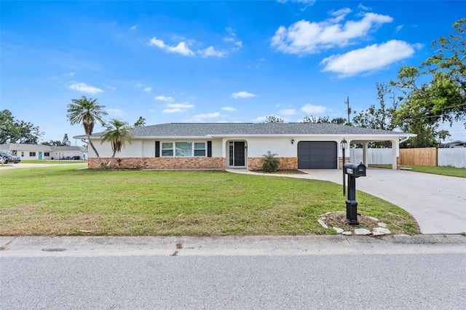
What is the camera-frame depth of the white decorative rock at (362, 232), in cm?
399.4
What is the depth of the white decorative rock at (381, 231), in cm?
402.3
